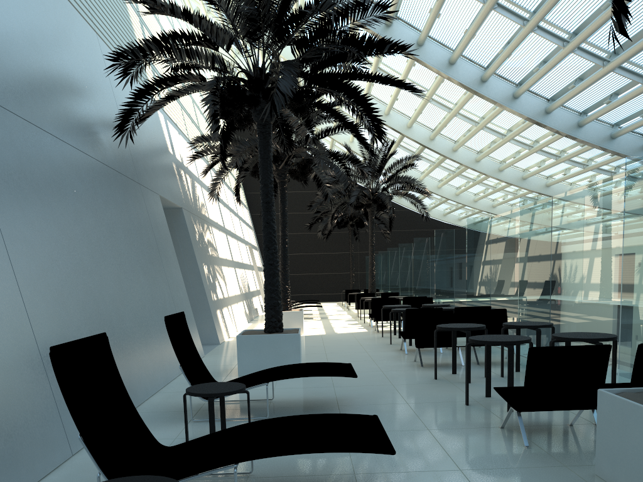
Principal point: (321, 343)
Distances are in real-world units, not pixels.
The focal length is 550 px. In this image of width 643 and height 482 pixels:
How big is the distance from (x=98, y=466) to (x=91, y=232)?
420 centimetres

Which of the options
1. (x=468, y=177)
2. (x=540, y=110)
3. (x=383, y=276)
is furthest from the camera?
(x=383, y=276)

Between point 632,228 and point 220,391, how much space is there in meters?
4.51

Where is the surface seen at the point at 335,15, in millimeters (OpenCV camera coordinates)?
(194, -4701, 7855)

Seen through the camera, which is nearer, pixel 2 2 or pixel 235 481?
pixel 235 481

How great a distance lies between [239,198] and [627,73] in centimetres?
1001

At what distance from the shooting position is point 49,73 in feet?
21.7

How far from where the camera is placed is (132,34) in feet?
39.6

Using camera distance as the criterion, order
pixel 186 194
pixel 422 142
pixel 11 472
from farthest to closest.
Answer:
1. pixel 422 142
2. pixel 186 194
3. pixel 11 472

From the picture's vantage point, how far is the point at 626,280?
18.9 ft

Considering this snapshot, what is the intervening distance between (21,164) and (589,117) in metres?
13.7

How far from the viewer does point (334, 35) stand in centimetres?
741

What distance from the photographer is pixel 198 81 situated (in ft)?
27.7

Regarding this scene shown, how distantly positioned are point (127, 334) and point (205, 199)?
1039 cm

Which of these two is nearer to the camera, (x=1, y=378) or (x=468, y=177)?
(x=1, y=378)

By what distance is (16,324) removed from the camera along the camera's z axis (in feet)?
14.7

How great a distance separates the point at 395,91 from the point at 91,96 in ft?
40.4

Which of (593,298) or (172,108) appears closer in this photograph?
(593,298)

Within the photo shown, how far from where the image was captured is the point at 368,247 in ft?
110

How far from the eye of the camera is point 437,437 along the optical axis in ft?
16.8

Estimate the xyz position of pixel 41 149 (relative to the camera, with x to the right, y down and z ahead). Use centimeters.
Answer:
(-298, -205, 582)

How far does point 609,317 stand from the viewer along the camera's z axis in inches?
273

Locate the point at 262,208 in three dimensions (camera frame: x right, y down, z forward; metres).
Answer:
(-0.97, -2.19, 8.95)
